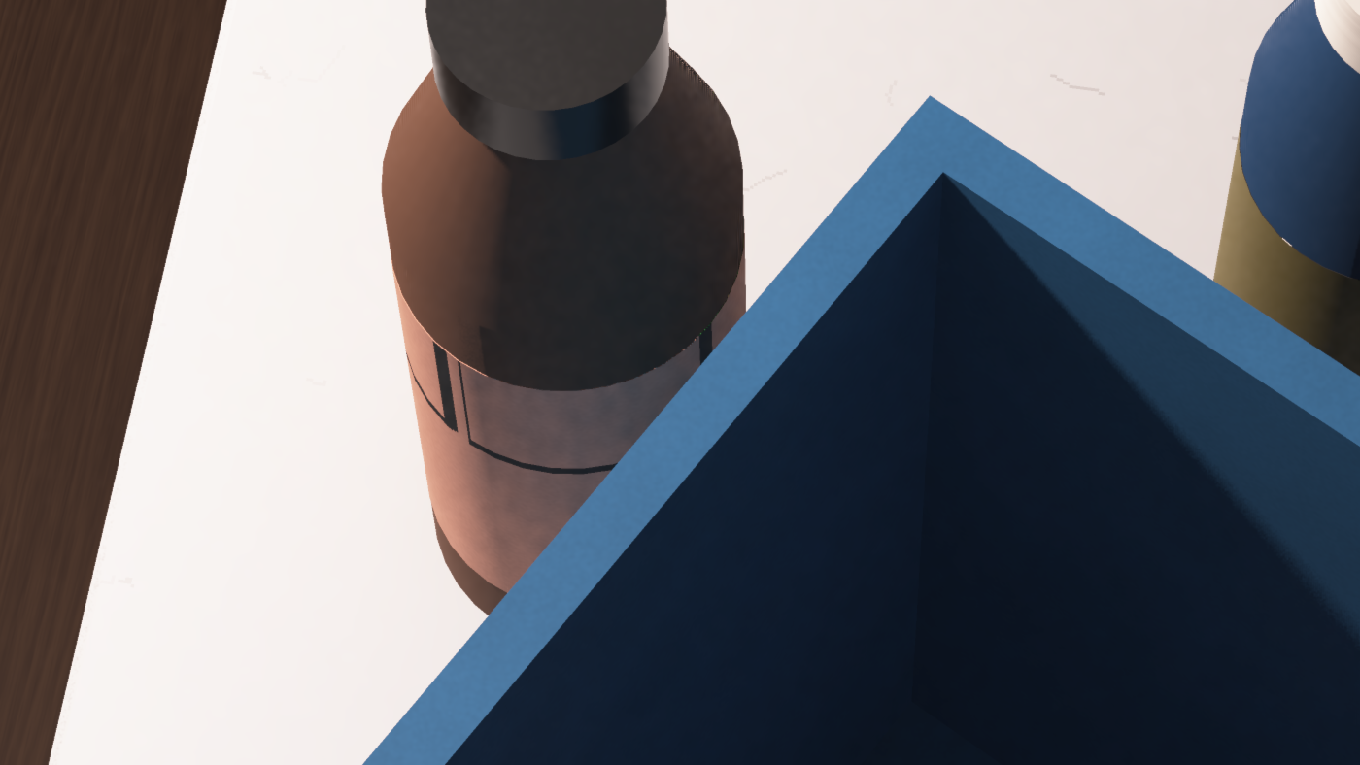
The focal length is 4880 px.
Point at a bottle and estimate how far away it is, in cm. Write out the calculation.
Pixel: (553, 259)
Edges: (400, 316), (744, 265)
Size in the image = sqrt((744 - 400)**2 + (316 - 265)**2) = 348 px
Physical size ~ 4.7 cm
Distance from the camera = focal length * physical size / size in the image = 4880 * 4.7 / 348 = 65.9 cm
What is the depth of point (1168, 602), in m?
0.63
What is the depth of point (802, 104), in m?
0.77
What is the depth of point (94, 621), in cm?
73.5
